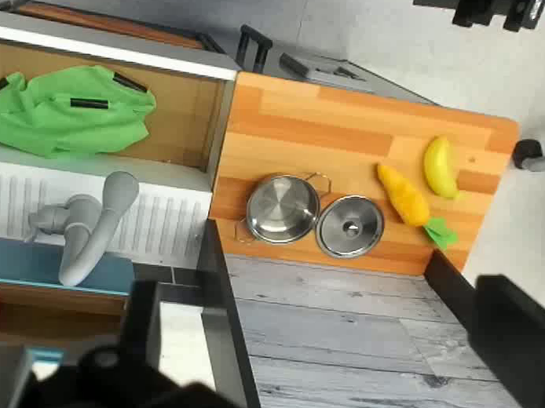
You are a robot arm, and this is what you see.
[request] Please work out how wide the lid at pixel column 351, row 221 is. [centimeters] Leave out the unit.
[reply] 9.6
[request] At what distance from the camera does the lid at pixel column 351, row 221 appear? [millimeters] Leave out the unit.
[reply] 807
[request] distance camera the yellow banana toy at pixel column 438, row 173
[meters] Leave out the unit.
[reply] 0.789
